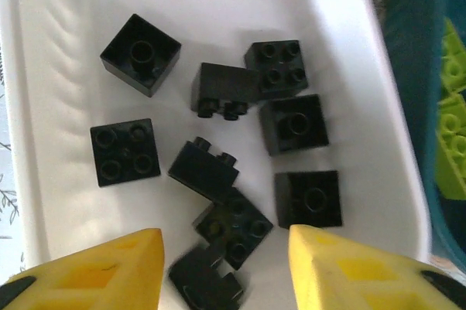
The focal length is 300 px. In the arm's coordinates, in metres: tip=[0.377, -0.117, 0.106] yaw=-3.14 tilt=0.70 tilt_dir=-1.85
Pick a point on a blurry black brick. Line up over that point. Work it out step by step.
Blurry black brick: at (203, 283)
Where the gripper would land: (196, 224)
Offset right in the picture ~ 0.003 m
Offset up in the picture ~ -0.028 m
Picture right, in the arm's axes = (cos(yaw), sin(yaw)) = (cos(-3.14), sin(-3.14)) = (-1.000, -0.002)
Picture up, in the arm's axes = (-sin(yaw), cos(yaw)) = (0.002, -1.000)
Move = offset right * picture right + offset up * picture up = 0.003 * (-1.000, -0.002) + (-0.028) * (0.002, -1.000) = (-0.003, 0.028) m
Goal = tip + move = (0.377, -0.117) + (-0.003, 0.028) = (0.374, -0.089) m
Length of the move = sqrt((-0.003)**2 + 0.028**2) = 0.028 m
Lined up already (within 0.02 m)? 0.028 >= 0.02, so no
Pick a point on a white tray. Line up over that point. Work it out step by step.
White tray: at (56, 16)
Where the gripper would land: (196, 224)
Offset right in the picture ~ -0.077 m
Offset up in the picture ~ 0.109 m
Picture right, in the arm's axes = (cos(yaw), sin(yaw)) = (cos(-3.14), sin(-3.14)) = (-1.000, -0.002)
Picture up, in the arm's axes = (-sin(yaw), cos(yaw)) = (0.002, -1.000)
Move = offset right * picture right + offset up * picture up = -0.077 * (-1.000, -0.002) + 0.109 * (0.002, -1.000) = (0.077, -0.109) m
Goal = tip + move = (0.377, -0.117) + (0.077, -0.109) = (0.454, -0.226) m
Length of the move = sqrt(0.077**2 + (-0.109)**2) = 0.133 m
Lined up already (within 0.02 m)? 0.133 >= 0.02, so no
